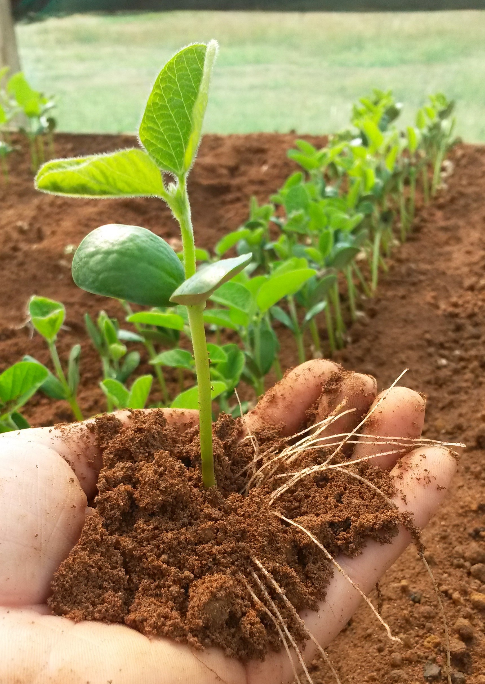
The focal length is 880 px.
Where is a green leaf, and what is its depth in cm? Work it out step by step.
Pixel: (178, 109)
Edges: (163, 169), (196, 44)
Size in pixels = √((196 − 163)² + (169 − 44)²) = 129 px
Physical size ≈ 3.0 cm
Depth = focal length × physical size / size in pixels = 880 × 3.0 / 129 = 20.5 cm
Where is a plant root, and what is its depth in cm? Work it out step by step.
Pixel: (343, 574)
Edges: (274, 511), (401, 642)
Size in pixels = √((401 − 274)² + (642 − 511)²) = 182 px
Physical size ≈ 4.8 cm
Depth = focal length × physical size / size in pixels = 880 × 4.8 / 182 = 23.2 cm
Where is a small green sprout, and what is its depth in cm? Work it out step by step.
Pixel: (135, 245)
Edges: (166, 64), (207, 485)
Size in pixels = √((207 − 166)² + (485 − 64)²) = 423 px
Physical size ≈ 9.9 cm
Depth = focal length × physical size / size in pixels = 880 × 9.9 / 423 = 20.6 cm
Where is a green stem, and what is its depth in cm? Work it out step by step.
Pixel: (197, 334)
Edges: (181, 176), (211, 485)
Size in pixels = √((211 − 181)² + (485 − 176)²) = 310 px
Physical size ≈ 7.8 cm
Depth = focal length × physical size / size in pixels = 880 × 7.8 / 310 = 22.1 cm
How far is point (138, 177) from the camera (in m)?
0.206
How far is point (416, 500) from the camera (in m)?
0.252
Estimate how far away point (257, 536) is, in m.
0.235
